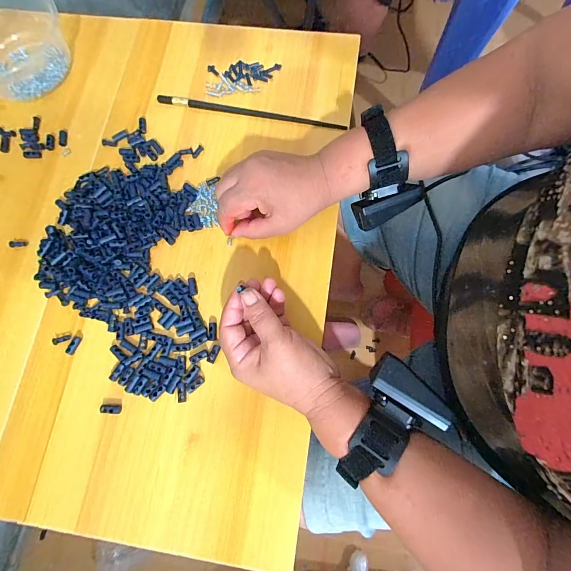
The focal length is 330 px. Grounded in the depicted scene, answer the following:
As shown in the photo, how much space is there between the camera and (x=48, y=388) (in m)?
0.32

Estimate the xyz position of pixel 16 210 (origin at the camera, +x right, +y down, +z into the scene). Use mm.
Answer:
(-301, -84, 369)

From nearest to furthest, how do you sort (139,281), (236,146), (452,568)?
(452,568), (139,281), (236,146)

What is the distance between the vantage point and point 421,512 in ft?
0.71

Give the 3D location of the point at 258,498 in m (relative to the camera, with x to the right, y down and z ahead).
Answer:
(-0.024, 0.188, 0.288)

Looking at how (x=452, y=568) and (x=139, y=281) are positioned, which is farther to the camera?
(x=139, y=281)

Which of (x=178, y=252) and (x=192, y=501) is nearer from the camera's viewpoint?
(x=192, y=501)

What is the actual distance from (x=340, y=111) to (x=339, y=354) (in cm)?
54.2

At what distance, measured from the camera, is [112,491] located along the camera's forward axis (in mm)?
293

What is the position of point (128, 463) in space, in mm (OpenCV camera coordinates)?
(-144, 164, 300)

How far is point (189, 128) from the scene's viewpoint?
0.39 meters

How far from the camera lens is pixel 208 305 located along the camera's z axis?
1.107 ft

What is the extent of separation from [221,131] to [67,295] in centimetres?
24.7

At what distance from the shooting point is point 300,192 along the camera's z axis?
29.6cm

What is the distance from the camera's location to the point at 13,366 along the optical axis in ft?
1.07

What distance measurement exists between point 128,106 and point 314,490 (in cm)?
47.4

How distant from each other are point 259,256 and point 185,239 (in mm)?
82

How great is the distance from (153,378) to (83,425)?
7.9cm

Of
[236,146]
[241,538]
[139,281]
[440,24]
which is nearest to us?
[241,538]

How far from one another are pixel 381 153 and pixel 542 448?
24.1 cm

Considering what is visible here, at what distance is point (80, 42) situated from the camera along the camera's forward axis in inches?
16.46

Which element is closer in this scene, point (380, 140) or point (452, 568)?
point (452, 568)

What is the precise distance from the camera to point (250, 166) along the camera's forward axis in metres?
0.29
